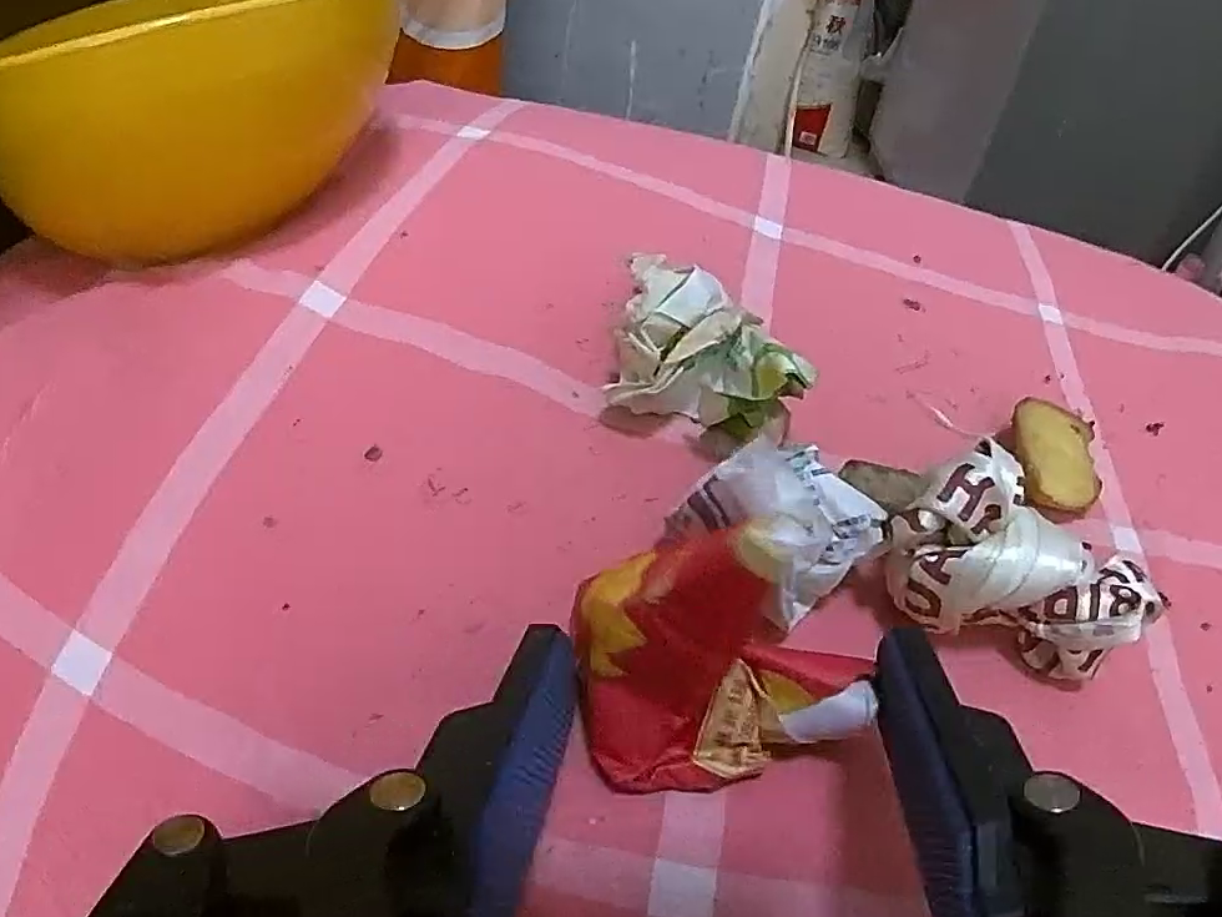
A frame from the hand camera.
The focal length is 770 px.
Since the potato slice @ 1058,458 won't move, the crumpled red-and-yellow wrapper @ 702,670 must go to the right in the image to meet it.
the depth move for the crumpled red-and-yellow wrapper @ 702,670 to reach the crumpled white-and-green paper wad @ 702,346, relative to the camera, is farther
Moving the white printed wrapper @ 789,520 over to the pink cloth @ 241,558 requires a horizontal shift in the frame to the left.
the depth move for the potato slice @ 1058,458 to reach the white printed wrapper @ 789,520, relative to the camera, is closer
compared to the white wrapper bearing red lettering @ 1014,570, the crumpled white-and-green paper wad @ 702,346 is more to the left in this shot.
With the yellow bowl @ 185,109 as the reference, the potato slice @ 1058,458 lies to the right in the picture.
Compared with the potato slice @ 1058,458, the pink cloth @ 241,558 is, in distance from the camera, closer.
